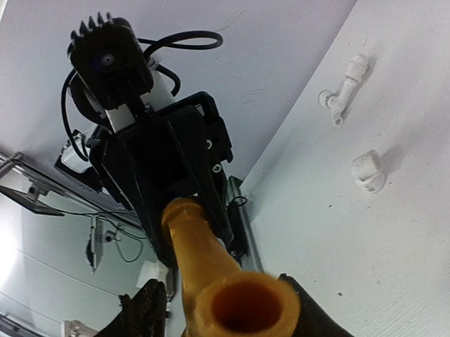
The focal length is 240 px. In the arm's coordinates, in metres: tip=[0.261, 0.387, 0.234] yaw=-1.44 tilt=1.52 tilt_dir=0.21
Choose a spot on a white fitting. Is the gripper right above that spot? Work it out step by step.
White fitting: at (332, 101)
Spot straight below the gripper: (416, 317)
Gap right in the image ≈ 0.096 m (as if seen from straight overhead; perspective puts the point's pixel left of the landing spot)
Gap up in the image ≈ 0.385 m
Image right, in the arm's axes = (cos(yaw), sin(yaw)) = (cos(-1.44), sin(-1.44)) = (0.130, -0.991)
Image up, in the arm's axes = (-sin(yaw), cos(yaw)) = (0.991, 0.130)
Move = gap right × image right + gap up × image up = 0.096 × (0.130, -0.991) + 0.385 × (0.991, 0.130) = (0.394, -0.045) m
New position = tip + move = (0.261, 0.387) + (0.394, -0.045) = (0.655, 0.342) m
Length of the move = √(0.394² + (-0.045)²) = 0.397 m
Lined up (within 0.02 m)? 0.397 ≥ 0.02, so no
